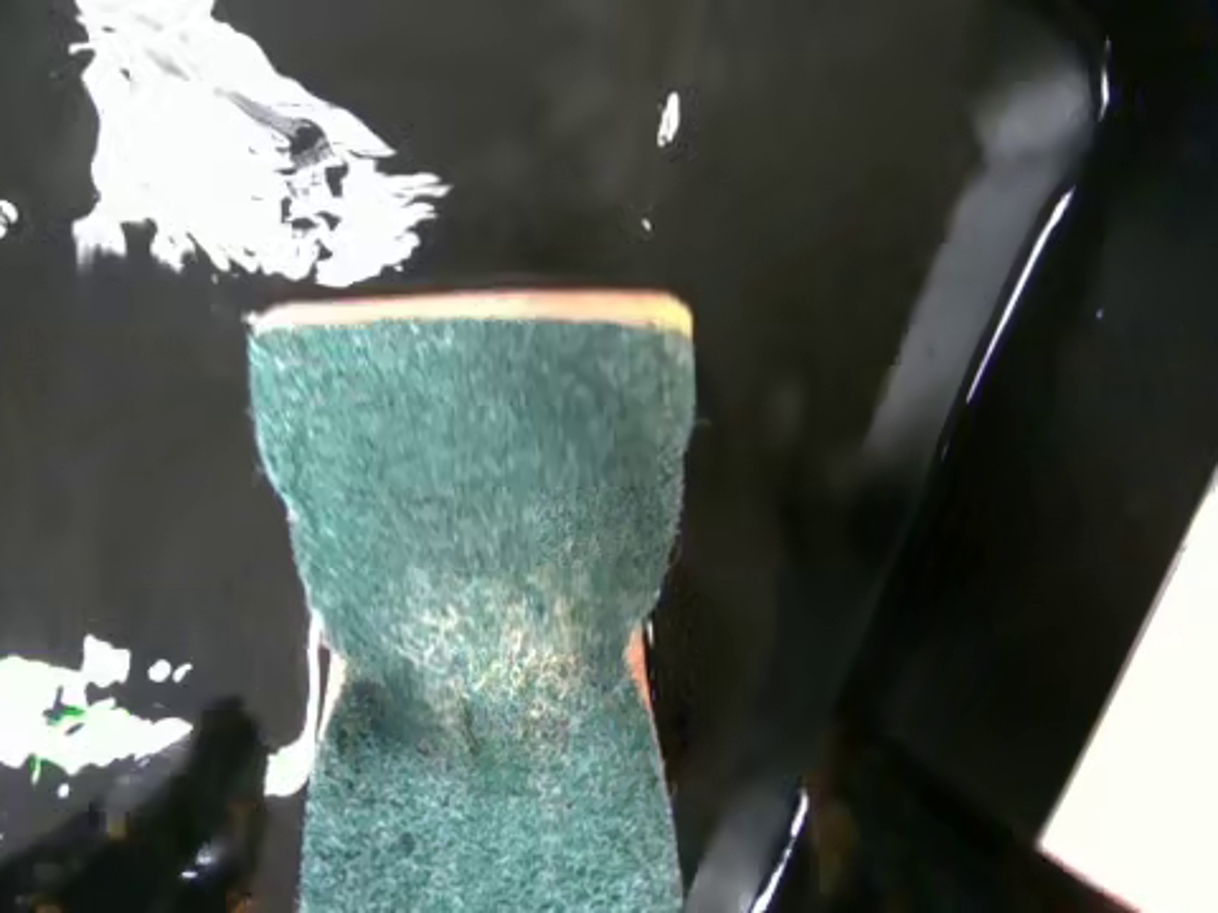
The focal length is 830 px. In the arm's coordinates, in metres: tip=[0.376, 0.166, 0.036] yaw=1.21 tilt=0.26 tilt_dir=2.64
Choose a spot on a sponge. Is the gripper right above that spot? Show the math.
Sponge: at (470, 508)
Spot straight below the gripper: (526, 696)
Error right in the picture ~ -0.007 m
Error up in the picture ~ 0.025 m
Picture right, in the arm's axes = (cos(yaw), sin(yaw)) = (cos(1.21), sin(1.21)) = (0.353, 0.936)
Picture up, in the arm's axes = (-sin(yaw), cos(yaw)) = (-0.936, 0.353)
Move = error right * picture right + error up * picture up = -0.007 * (0.353, 0.936) + 0.025 * (-0.936, 0.353) = (-0.026, 0.002) m
Target = tip + move = (0.376, 0.166) + (-0.026, 0.002) = (0.350, 0.168) m
Distance to move = sqrt((-0.026)**2 + 0.002**2) = 0.026 m
Lined up (within 0.02 m)? 0.026 >= 0.02, so no
